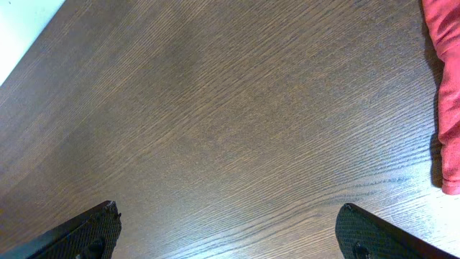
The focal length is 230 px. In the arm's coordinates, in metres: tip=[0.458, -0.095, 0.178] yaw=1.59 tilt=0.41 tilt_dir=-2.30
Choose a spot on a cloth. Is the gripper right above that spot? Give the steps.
Cloth: at (448, 45)
Spot straight below the gripper: (277, 136)
Offset right in the picture ≈ 0.142 m
Offset up in the picture ≈ 0.090 m
Picture right, in the arm's axes = (cos(yaw), sin(yaw)) = (cos(1.59), sin(1.59)) = (-0.019, 1.000)
Picture up, in the arm's axes = (-sin(yaw), cos(yaw)) = (-1.000, -0.019)
Move = offset right · picture right + offset up · picture up = 0.142 · (-0.019, 1.000) + 0.090 · (-1.000, -0.019) = (-0.093, 0.140) m
Target = tip + move = (0.458, -0.095) + (-0.093, 0.140) = (0.365, 0.045) m
Length of the move = √((-0.093)² + 0.140²) = 0.168 m
Lined up (within 0.02 m)? 0.168 ≥ 0.02, so no
